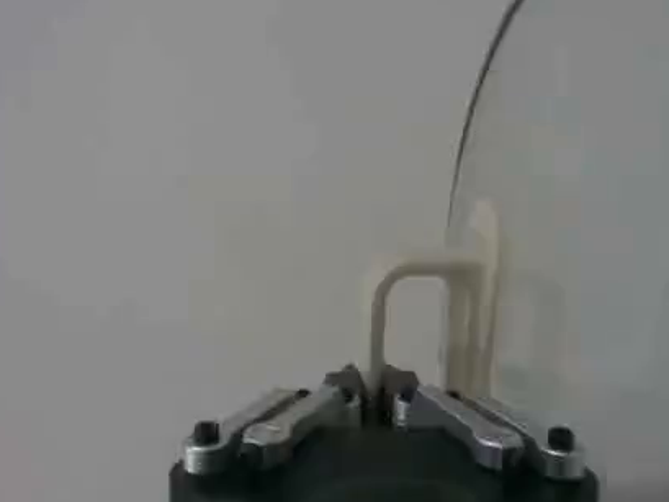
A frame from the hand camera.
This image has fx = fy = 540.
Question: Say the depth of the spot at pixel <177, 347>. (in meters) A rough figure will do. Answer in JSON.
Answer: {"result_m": 0.61}

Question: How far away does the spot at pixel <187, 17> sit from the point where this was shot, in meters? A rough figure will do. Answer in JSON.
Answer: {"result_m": 0.53}

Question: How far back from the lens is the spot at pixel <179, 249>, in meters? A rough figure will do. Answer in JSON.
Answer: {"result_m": 0.58}

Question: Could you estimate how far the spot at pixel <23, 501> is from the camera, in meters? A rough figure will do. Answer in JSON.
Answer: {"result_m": 0.70}

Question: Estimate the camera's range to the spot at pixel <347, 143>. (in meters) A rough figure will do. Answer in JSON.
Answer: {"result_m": 0.53}

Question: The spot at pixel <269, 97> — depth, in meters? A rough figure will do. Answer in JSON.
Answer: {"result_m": 0.53}

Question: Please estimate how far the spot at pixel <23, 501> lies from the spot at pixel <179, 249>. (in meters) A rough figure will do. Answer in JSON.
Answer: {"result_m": 0.41}

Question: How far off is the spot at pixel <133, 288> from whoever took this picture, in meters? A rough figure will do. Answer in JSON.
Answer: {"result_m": 0.60}

